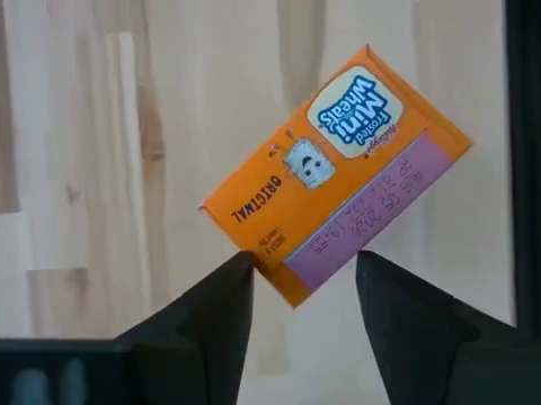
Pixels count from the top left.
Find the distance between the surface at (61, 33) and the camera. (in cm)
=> 24.1 cm
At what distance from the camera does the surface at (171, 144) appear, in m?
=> 0.237 m
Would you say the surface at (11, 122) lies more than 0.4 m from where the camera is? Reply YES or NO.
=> NO
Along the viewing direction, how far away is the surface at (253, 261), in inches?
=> 4.1 in
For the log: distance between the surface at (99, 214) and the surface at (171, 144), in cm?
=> 6.8 cm
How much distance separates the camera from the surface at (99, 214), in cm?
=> 24.4 cm
